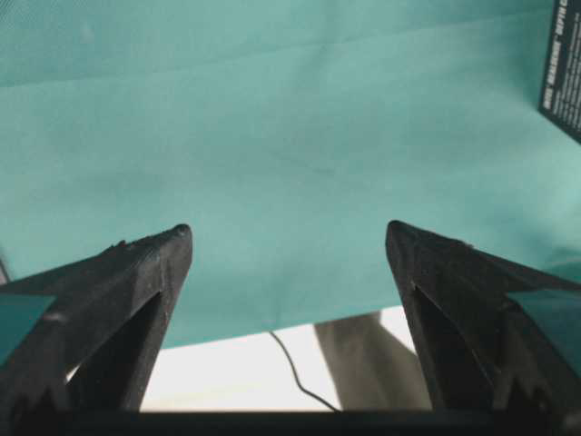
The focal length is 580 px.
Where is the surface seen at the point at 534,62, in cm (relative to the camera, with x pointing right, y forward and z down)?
(16.8, 38.3, -10.1)

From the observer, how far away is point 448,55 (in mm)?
371

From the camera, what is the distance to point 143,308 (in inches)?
5.61

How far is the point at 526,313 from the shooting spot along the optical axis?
0.304ft

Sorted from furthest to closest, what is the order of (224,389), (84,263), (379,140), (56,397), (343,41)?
(224,389) > (379,140) > (343,41) > (84,263) > (56,397)

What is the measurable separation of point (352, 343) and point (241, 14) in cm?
28.5

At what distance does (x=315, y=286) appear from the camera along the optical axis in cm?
45.3

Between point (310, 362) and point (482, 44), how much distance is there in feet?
0.937

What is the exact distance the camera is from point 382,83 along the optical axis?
0.374 metres

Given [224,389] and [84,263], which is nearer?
[84,263]

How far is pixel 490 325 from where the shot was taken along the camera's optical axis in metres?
0.096

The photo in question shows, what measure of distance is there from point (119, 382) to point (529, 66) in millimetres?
353

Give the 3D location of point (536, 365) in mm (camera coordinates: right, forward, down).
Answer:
(37, 83, 22)

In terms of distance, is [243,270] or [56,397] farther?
[243,270]

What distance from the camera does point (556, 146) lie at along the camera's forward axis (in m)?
0.421

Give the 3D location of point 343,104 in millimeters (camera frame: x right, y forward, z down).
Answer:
(40, 377, -72)

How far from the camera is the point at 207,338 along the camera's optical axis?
464mm

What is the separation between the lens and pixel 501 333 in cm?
9.2

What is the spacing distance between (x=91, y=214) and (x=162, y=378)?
0.165 meters

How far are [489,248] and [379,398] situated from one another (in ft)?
0.559

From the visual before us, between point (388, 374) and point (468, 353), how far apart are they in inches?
15.79

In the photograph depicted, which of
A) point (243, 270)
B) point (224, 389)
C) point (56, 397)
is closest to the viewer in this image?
point (56, 397)

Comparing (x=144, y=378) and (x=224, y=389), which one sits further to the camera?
(x=224, y=389)
